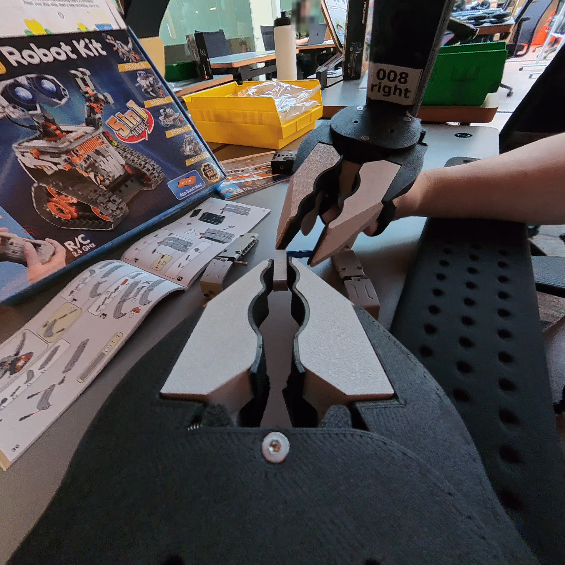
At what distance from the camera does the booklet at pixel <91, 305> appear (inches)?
~9.6 inches
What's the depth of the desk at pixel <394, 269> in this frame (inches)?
~10.3 inches
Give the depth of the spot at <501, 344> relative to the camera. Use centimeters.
~17.2 centimeters
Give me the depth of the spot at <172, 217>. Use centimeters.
~38.3 centimeters
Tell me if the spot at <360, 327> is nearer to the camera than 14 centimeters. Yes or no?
Yes
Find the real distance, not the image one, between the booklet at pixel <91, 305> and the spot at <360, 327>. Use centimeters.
~27.6 centimeters
